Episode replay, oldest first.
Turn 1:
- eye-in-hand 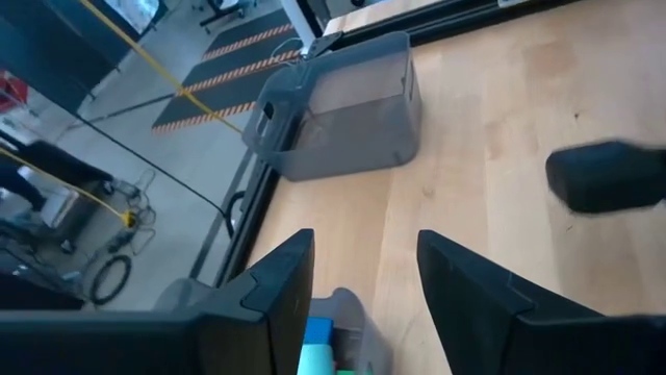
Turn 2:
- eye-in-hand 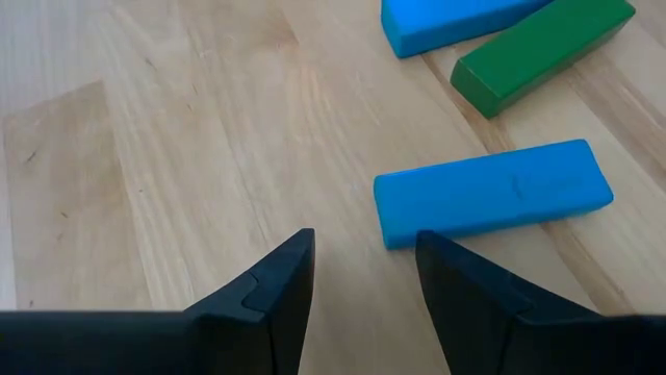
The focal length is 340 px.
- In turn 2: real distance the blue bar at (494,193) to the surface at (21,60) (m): 0.23
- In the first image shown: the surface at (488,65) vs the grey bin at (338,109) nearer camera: surface at (488,65)
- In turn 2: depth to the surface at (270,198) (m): 0.13
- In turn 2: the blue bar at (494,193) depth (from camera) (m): 0.11
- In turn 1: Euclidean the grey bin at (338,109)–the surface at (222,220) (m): 1.48
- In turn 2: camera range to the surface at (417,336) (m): 0.11
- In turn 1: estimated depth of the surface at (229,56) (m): 3.19
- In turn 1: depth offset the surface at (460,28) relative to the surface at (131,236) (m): -1.63
